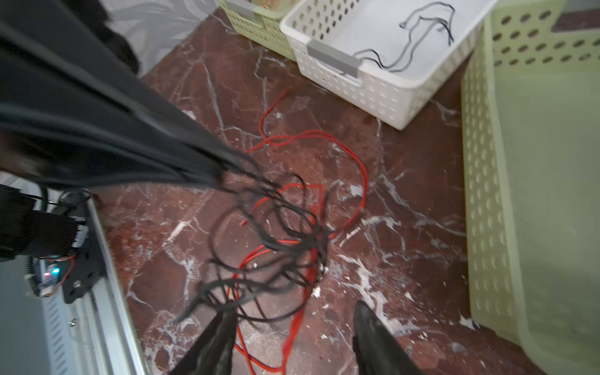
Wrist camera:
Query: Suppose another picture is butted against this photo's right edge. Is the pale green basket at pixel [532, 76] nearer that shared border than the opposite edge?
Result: Yes.
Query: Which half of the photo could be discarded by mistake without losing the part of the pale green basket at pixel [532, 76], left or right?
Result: Left.
